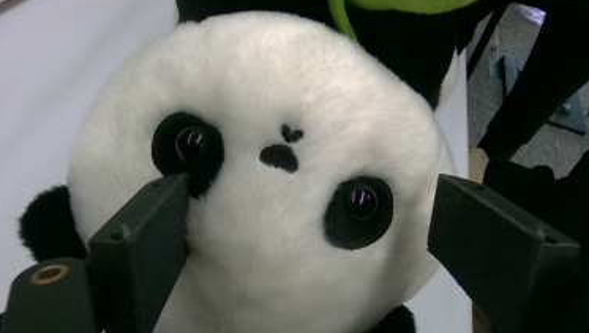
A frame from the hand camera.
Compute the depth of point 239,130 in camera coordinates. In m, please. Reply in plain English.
I'd estimate 0.096 metres.
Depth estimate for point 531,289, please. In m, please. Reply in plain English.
Looks like 0.063 metres.
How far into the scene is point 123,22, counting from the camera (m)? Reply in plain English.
The camera is 0.241 metres from point 123,22.
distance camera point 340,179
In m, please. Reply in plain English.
The depth is 0.099 metres.
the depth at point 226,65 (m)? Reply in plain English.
Around 0.094 metres.
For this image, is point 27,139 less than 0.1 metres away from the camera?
No
